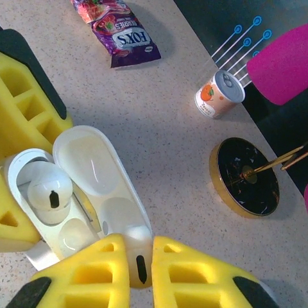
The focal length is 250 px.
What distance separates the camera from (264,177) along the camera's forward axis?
49.2 cm

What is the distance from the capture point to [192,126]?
0.486 metres

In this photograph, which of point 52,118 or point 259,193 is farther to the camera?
point 259,193

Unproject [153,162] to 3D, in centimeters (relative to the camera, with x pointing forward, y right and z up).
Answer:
(40.2, -0.1, -1.3)

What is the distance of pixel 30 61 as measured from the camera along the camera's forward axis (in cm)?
9.7

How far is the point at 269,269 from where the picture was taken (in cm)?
42.6

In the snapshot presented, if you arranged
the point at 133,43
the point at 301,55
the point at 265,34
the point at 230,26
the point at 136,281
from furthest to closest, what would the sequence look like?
the point at 230,26 → the point at 265,34 → the point at 133,43 → the point at 301,55 → the point at 136,281

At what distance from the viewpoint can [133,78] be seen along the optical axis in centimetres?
46.2

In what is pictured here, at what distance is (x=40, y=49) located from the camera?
1.271 ft

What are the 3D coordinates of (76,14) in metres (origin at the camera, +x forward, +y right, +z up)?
(0.462, -0.145, 0.262)

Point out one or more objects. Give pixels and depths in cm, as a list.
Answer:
- tiny glossy white earbud [137, 258]: 8.5 cm

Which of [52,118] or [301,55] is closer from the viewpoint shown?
[52,118]

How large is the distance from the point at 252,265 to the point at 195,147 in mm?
215

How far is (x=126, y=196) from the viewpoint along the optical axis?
95 millimetres

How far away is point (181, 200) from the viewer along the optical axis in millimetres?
396

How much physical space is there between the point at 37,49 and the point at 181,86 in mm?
277

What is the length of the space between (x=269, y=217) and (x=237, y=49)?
375mm

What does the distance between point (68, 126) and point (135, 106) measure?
13.19 inches
